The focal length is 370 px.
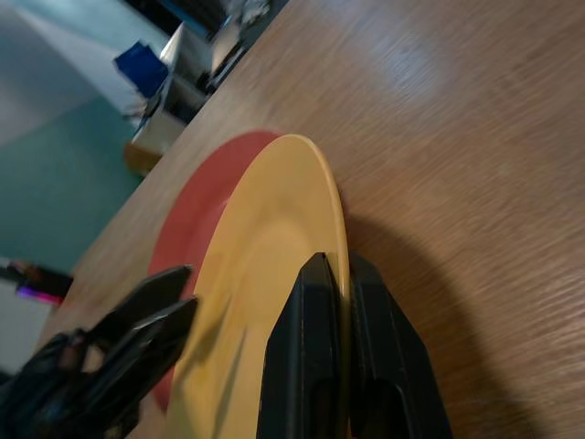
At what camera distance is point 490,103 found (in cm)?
15.2

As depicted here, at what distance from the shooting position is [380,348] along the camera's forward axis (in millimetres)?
68

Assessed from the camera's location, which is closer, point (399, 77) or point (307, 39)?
point (399, 77)

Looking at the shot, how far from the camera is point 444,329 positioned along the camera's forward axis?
12.7 centimetres

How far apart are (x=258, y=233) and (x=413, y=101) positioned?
0.351 feet

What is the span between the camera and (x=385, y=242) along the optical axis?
0.532 ft

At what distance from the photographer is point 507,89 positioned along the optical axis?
149 millimetres

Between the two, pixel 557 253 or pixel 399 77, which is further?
pixel 399 77

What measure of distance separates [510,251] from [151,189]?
533 millimetres

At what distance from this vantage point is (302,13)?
0.384 meters

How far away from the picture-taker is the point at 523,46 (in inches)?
5.99

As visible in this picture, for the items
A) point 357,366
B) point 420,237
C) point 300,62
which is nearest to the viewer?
point 357,366

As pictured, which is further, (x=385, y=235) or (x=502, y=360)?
(x=385, y=235)

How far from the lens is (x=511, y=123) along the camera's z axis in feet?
0.461

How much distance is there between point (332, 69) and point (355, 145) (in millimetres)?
98

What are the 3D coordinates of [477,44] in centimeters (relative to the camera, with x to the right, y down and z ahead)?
(8.6, -8.1, 17.3)

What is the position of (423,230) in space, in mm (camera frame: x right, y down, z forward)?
(53, 5, 149)

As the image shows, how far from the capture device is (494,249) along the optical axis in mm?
123

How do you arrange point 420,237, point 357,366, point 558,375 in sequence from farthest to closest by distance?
point 420,237 > point 558,375 > point 357,366

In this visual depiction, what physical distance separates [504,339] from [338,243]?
0.196 ft

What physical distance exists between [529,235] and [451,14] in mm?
141

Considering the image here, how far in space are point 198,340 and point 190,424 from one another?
0.042 meters

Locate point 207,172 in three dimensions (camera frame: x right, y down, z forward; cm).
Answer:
(-7.2, -3.8, 31.7)
